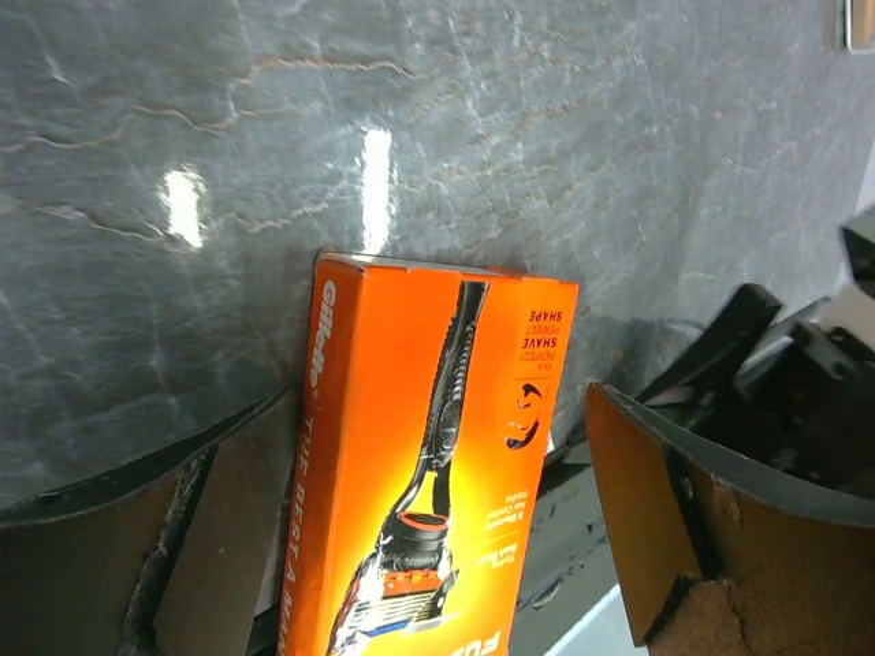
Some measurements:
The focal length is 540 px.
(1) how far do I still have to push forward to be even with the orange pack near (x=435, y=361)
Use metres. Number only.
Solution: 0.011
